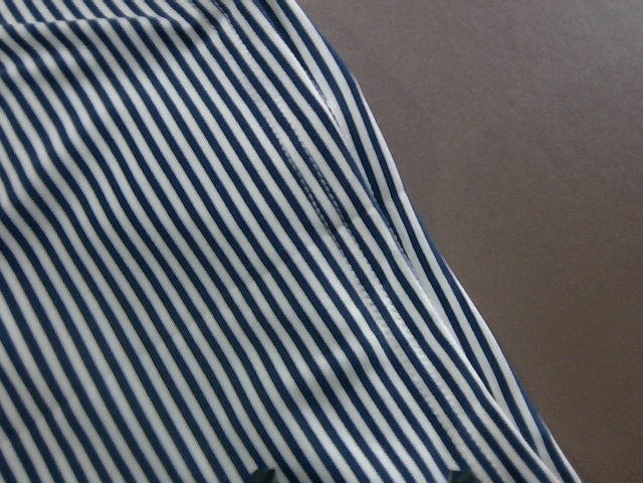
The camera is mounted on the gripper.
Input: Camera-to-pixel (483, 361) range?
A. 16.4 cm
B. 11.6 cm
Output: A.
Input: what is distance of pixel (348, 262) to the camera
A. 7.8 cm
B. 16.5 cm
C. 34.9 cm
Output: B.
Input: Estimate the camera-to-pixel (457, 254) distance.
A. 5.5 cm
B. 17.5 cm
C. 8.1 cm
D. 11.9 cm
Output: B.
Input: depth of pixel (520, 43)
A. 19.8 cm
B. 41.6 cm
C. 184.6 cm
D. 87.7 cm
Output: A.
